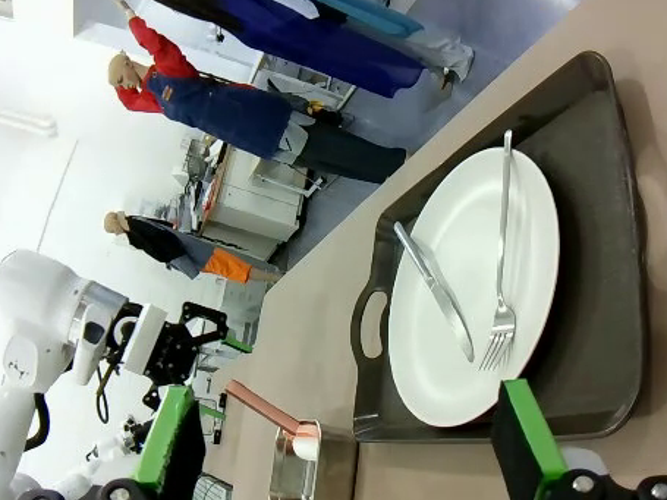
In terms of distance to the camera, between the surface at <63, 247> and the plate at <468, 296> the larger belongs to the surface at <63, 247>.
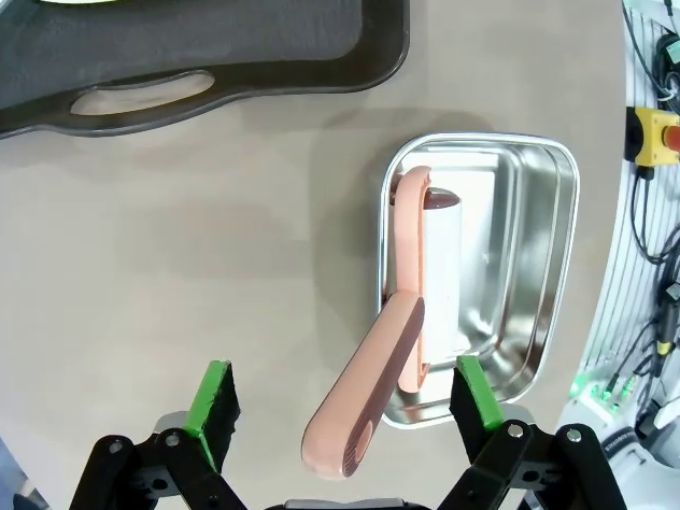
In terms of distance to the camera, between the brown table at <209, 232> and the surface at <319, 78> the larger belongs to the brown table at <209, 232>.
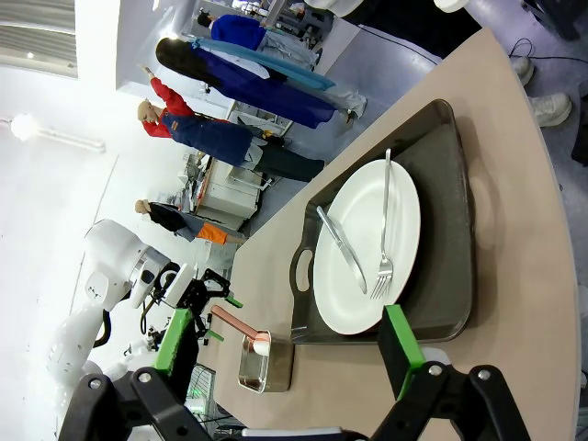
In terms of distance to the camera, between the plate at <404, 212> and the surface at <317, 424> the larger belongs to the surface at <317, 424>.
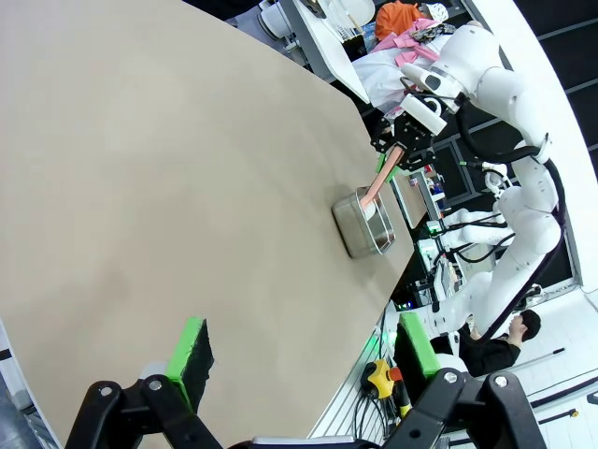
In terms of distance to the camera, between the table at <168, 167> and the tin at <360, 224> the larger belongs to the tin.
